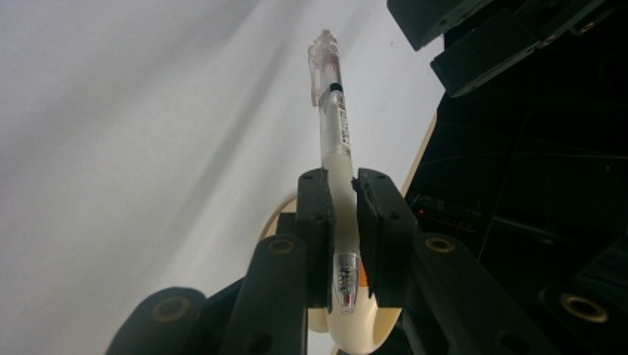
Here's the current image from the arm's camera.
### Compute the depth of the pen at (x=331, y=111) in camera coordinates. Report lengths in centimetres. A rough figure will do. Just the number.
12

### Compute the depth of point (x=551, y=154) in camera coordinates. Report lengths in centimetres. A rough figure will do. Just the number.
204

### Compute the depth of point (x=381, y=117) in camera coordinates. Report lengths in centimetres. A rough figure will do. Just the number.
37

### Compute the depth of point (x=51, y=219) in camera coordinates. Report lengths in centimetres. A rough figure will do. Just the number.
13

